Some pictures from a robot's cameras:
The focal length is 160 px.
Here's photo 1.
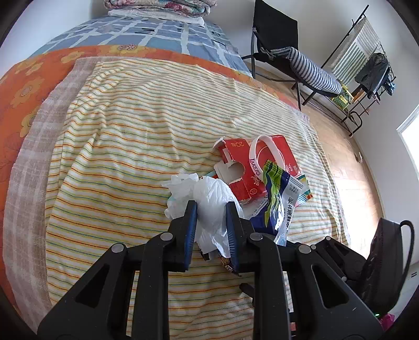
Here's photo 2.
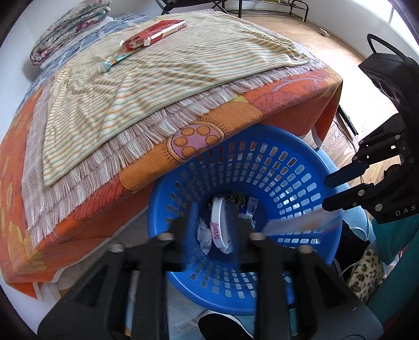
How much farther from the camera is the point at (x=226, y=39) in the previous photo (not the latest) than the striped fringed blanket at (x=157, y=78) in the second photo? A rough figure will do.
0.55 m
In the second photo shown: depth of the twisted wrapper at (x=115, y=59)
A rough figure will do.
about 0.21 m
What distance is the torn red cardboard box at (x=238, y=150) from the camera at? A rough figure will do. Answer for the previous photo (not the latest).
about 0.20 m
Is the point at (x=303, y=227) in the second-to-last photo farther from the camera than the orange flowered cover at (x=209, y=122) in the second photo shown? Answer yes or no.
yes
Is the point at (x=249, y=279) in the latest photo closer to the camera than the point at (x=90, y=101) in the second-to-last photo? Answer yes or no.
no
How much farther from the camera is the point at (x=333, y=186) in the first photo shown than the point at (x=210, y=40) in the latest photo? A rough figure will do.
0.09 m
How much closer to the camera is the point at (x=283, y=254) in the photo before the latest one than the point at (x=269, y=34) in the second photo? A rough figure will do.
0.21 m
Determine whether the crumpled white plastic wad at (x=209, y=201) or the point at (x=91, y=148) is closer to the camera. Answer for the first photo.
the crumpled white plastic wad at (x=209, y=201)
